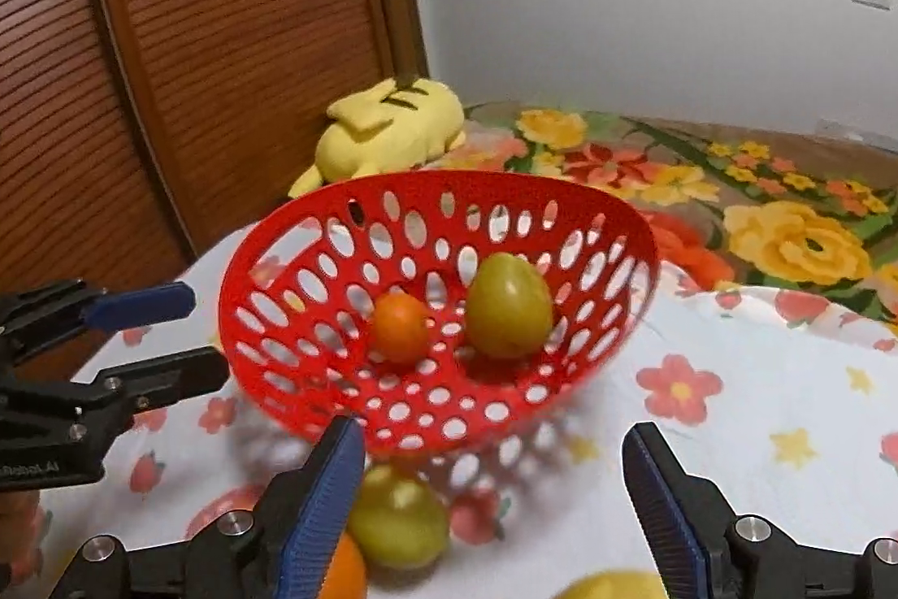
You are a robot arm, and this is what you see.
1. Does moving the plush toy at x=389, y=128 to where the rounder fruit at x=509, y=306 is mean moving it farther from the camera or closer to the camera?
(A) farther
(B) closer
B
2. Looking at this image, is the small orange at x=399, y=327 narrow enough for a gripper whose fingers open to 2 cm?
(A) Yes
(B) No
B
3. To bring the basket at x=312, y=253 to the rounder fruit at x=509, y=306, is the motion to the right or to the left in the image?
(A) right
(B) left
A
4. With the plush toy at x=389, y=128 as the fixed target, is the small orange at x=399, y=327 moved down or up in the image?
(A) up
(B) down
A
